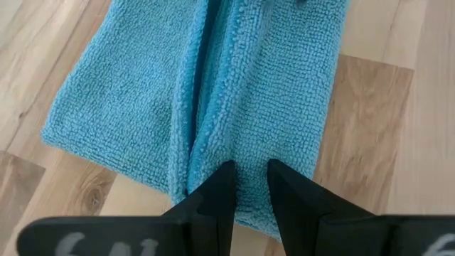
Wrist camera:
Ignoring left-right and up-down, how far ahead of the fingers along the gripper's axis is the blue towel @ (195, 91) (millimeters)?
17 mm
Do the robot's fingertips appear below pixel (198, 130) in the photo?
yes
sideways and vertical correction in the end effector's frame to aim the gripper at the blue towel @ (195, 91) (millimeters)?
left 27 mm and up 35 mm
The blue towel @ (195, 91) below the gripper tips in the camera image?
no
